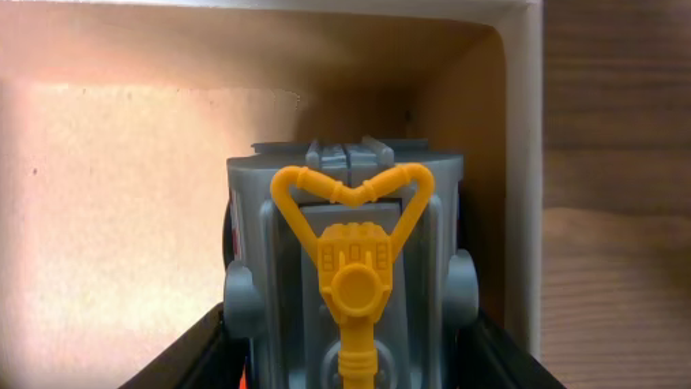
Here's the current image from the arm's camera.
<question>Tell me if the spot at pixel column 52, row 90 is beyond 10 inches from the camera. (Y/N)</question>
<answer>N.</answer>
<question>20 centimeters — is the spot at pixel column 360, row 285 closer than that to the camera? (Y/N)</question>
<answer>Y.</answer>
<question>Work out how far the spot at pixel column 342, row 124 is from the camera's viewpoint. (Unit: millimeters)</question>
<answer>185 millimeters.</answer>
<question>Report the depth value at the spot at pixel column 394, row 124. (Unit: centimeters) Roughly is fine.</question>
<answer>19 centimeters.</answer>
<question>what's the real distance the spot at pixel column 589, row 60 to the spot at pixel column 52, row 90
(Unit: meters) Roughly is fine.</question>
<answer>0.23 meters.</answer>
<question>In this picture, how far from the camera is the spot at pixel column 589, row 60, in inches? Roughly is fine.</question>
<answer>8 inches.</answer>
